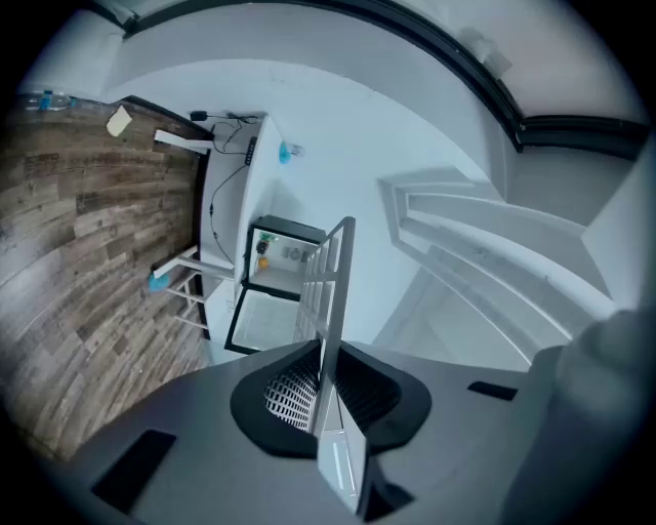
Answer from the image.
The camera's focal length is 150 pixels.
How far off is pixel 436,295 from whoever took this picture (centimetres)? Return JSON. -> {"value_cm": 198.6}
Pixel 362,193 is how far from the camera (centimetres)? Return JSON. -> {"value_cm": 135.0}
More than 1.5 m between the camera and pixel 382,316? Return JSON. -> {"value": true}
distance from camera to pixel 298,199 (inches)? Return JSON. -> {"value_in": 51.0}
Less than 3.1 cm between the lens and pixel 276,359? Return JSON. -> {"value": false}
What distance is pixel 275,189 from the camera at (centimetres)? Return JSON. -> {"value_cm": 121.3}
